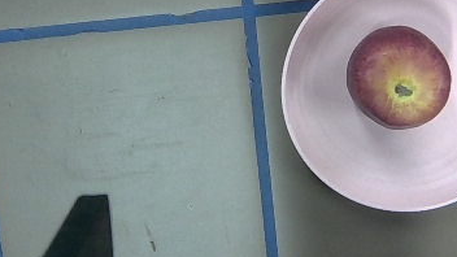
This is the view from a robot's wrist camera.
Q1. Up or down in the image: which way must the red apple located at (397,68) move to reach the wide pale pink plate located at (423,168)?
A1. Down

Q2. Does the wide pale pink plate located at (423,168) appear to the right of the jaws? Write 1 for yes and 0 for no.
A2. 1

Q3. Is a 19 cm forward movement of the gripper going to undershoot the red apple located at (397,68) with the fingertips? Write 1 for yes and 0 for no.
A3. 1

